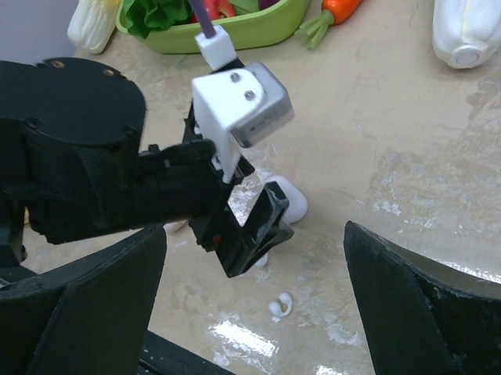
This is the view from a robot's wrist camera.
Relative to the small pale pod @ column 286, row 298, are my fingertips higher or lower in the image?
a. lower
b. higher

b

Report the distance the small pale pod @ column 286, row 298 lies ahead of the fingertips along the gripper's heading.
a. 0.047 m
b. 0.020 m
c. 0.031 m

a

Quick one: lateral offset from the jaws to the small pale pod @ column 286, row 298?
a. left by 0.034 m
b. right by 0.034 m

b

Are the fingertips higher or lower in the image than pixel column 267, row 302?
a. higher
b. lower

a

